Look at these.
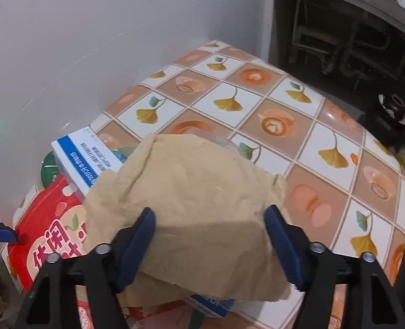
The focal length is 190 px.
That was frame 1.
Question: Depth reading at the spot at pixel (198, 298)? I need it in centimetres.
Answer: ~12.1cm.

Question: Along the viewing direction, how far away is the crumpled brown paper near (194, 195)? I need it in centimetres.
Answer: ~11.5cm.

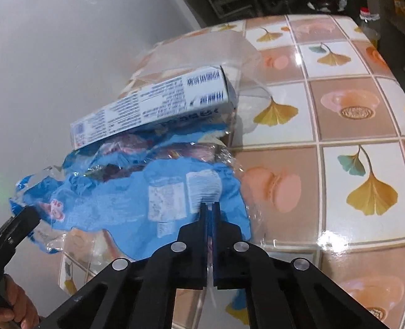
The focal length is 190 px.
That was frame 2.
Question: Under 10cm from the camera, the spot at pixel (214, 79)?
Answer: No.

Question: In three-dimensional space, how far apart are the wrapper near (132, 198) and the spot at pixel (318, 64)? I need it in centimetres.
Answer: ~27.8cm.

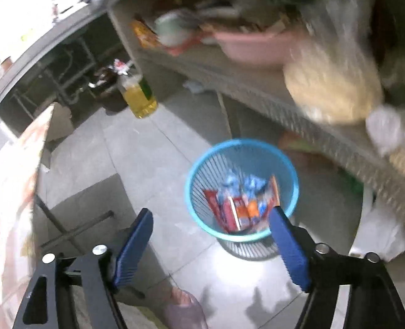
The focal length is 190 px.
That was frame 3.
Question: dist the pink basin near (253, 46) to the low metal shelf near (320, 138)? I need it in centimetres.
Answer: ~22.0cm.

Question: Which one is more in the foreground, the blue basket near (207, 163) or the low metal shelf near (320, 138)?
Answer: The low metal shelf.

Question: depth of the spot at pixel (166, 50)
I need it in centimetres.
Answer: ~64.0cm.

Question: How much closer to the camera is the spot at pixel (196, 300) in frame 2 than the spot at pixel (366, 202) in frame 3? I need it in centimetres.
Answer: 21.6cm.

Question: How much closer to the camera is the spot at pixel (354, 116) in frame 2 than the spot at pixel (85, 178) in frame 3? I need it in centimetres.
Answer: 77.6cm.

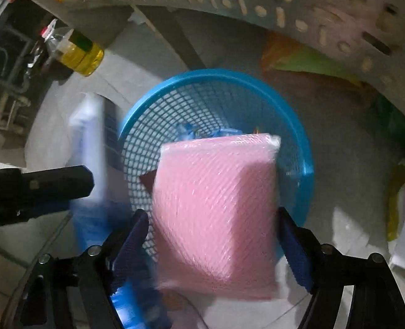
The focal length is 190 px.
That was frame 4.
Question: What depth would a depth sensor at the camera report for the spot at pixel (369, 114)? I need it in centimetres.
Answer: ~29.6cm.

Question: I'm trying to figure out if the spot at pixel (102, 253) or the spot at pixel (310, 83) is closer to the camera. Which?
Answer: The spot at pixel (102, 253).

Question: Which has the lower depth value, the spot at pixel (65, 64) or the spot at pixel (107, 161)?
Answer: The spot at pixel (107, 161).

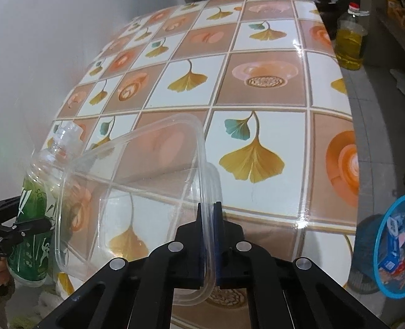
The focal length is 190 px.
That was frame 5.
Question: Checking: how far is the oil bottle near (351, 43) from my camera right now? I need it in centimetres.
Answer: ~52.7cm.

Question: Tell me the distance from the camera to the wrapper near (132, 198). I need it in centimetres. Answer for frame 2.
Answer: ~14.9cm.

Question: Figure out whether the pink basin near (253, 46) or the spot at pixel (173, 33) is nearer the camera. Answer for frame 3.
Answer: The pink basin near (253, 46).

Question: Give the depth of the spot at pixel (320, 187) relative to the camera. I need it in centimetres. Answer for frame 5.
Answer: ~12.1cm.

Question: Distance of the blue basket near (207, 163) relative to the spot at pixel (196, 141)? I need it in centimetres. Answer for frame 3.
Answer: ~35.1cm.

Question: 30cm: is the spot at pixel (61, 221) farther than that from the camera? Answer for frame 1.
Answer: No.

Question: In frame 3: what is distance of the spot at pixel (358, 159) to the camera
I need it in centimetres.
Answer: ~22.1cm.

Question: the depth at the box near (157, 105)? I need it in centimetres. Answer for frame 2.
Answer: ~16.6cm.

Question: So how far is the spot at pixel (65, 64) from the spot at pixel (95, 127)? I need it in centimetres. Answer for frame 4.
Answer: ~90.4cm.

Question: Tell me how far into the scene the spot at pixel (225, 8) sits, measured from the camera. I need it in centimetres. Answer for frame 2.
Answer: ~107.3cm.

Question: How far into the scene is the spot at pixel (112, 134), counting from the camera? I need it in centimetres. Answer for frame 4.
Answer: ~12.2cm.

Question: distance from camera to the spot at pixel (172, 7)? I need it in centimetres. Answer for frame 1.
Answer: ~35.0cm.

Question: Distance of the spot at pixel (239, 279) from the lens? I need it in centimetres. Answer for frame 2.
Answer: ~6.4cm.

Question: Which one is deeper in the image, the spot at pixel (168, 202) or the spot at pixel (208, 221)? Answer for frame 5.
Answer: The spot at pixel (168, 202).

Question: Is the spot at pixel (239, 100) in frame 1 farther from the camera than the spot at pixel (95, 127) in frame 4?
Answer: Yes.

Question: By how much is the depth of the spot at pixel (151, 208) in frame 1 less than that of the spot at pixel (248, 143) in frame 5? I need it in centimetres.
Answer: 5.0cm.

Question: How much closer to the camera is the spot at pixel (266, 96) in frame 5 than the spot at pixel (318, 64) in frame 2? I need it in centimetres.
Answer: 2.9cm.

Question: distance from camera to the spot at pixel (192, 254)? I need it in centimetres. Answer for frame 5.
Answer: ~7.6cm.

